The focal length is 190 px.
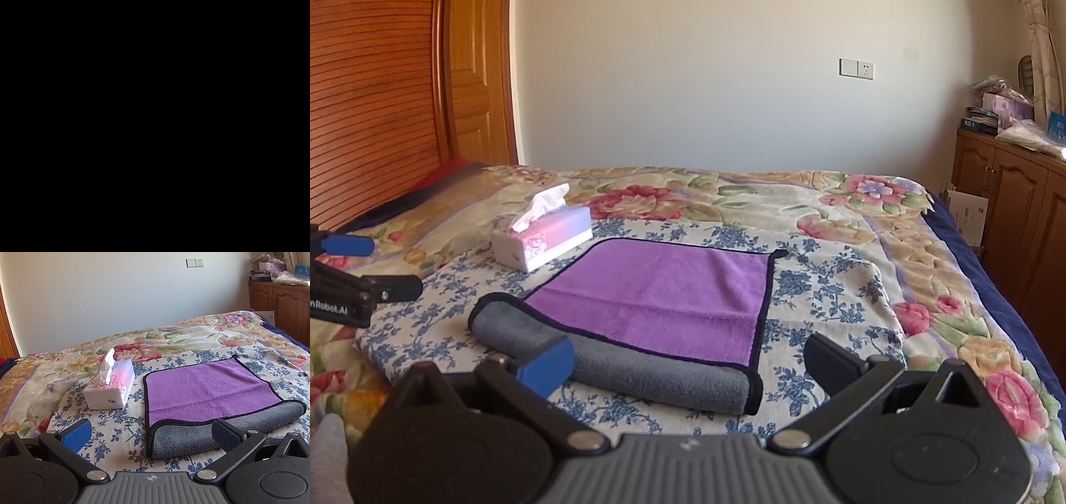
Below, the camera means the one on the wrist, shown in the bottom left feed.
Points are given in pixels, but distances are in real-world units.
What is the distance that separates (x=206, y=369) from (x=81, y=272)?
152.2 cm

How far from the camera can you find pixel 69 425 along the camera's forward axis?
0.38 metres

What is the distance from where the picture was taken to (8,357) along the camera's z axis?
141.2 centimetres

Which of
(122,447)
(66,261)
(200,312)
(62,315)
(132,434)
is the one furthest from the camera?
(200,312)

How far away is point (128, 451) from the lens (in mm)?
296

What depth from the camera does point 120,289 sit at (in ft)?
5.05

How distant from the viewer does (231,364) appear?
0.51 metres

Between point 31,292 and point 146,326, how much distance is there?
1216 mm

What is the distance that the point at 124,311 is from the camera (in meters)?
1.64

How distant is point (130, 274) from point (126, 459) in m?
1.61

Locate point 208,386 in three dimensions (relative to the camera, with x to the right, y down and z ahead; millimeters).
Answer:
(125, 21, 428)

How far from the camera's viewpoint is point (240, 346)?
613mm

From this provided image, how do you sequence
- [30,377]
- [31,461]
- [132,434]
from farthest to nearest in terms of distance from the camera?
[30,377] → [132,434] → [31,461]

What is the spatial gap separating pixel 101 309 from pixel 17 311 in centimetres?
92.3

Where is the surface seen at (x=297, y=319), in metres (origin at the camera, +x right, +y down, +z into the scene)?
(1.116, -0.453, 1.093)

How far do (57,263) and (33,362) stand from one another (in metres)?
1.14

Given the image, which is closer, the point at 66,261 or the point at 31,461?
the point at 31,461

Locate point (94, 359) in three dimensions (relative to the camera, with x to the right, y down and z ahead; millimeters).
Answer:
(-264, -80, 789)

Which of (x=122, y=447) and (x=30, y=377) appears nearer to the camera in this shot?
(x=122, y=447)

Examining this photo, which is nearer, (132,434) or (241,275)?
(132,434)

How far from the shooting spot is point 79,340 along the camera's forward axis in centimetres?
170.2

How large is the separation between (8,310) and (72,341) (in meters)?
0.83

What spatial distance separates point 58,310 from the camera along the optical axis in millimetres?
1532
